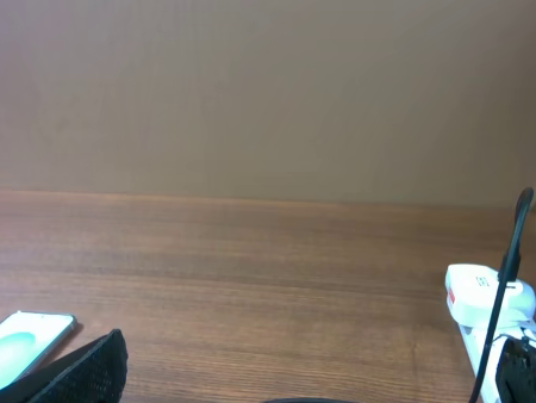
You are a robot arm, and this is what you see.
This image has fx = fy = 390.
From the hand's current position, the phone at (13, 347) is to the left.
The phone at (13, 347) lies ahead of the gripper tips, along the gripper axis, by 180 millimetres.
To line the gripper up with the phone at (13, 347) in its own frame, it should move 261 millimetres left and 172 millimetres down.
